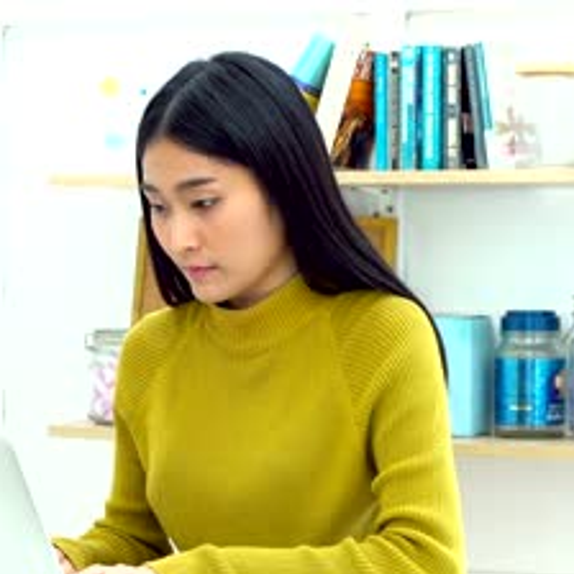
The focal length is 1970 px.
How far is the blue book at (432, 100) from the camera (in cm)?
356.1
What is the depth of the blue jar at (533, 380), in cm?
356.7
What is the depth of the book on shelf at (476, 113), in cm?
353.9
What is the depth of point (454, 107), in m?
3.554
